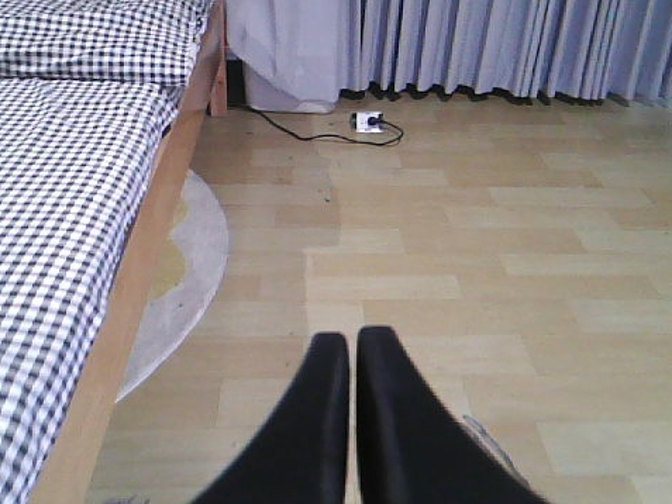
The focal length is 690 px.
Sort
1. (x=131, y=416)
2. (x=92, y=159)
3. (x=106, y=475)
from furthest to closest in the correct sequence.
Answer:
(x=131, y=416) → (x=106, y=475) → (x=92, y=159)

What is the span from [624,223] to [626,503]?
3.305 ft

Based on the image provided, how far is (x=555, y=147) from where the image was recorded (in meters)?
2.441

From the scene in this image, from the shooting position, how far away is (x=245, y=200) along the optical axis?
202.4cm

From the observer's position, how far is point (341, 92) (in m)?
2.767

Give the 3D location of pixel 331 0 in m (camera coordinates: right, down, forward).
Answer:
(-0.015, -0.876, 2.381)

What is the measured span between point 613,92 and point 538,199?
1005mm

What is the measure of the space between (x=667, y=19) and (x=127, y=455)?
245.5cm

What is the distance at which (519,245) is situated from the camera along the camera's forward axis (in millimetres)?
1894

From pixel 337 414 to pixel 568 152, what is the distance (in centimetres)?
248.5

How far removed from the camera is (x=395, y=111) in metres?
2.654

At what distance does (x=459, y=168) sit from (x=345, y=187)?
1.361 feet

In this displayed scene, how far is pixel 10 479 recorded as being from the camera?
66.2 centimetres

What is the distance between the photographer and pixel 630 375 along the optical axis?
149.1 cm

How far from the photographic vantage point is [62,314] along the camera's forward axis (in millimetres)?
828

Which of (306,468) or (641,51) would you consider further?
(641,51)

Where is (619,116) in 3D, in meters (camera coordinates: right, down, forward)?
(1.118, -0.537, 2.717)

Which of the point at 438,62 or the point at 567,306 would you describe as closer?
the point at 567,306

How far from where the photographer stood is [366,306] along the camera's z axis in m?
1.642

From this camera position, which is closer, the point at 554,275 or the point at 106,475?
the point at 106,475

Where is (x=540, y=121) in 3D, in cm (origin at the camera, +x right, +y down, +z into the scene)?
(78.4, -50.0, 263.9)

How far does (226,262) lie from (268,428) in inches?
66.39

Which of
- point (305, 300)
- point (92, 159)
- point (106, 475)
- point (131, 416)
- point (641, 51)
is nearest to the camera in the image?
point (92, 159)
